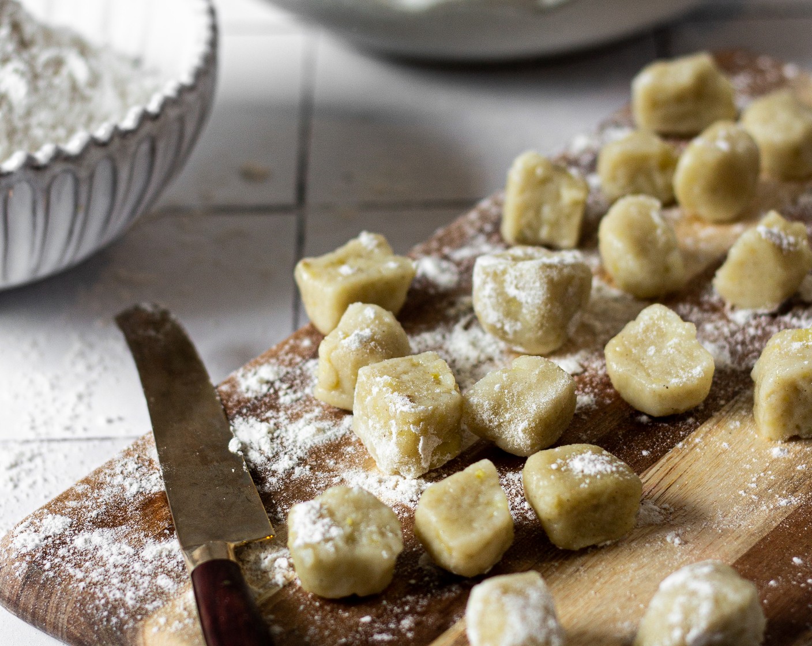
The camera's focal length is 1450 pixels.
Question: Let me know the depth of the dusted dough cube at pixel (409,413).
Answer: Measured from the camera, the dusted dough cube at pixel (409,413) is 30.0 centimetres away.

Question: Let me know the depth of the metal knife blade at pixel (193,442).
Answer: Measured from the camera, the metal knife blade at pixel (193,442) is 31.1 centimetres away.

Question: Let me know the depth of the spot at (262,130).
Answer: Measured from the camera, the spot at (262,130) is 43.5 centimetres away.

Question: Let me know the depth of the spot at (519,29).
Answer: Measured from the camera, the spot at (519,29) is 41.3 centimetres away.

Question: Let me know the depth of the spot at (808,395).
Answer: Measured from the camera, the spot at (808,395) is 30.4 centimetres away.

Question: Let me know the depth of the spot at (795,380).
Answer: Measured from the camera, the spot at (795,380) is 30.4 centimetres away.

